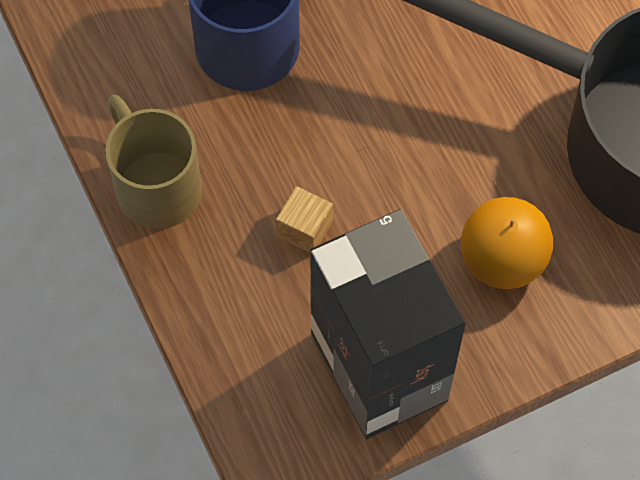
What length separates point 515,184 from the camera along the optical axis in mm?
1358

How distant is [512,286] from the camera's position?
4.224 feet

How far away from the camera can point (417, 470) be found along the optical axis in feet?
7.03

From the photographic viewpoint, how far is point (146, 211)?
131.1 cm

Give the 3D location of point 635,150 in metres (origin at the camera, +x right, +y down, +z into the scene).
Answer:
(0.262, -0.074, 1.366)

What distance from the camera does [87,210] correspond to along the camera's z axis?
2295mm

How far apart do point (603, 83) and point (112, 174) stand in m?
0.42

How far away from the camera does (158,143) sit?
1.35 metres

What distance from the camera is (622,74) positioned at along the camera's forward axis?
4.578 feet

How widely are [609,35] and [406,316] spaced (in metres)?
0.34

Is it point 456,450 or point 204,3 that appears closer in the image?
point 204,3

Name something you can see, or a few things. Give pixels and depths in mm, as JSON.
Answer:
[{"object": "cube", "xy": [304, 219], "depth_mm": 1307}, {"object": "mug", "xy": [153, 161], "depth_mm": 1362}]

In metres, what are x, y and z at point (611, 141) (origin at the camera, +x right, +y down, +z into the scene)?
(0.242, -0.082, 1.369)

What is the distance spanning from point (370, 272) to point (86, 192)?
32.7 centimetres

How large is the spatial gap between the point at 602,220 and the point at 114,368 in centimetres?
101.1

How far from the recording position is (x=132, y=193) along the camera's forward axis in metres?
1.29

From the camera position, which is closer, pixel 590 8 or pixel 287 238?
pixel 287 238

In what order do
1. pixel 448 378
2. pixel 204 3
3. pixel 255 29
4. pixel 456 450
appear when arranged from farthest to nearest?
1. pixel 456 450
2. pixel 204 3
3. pixel 255 29
4. pixel 448 378
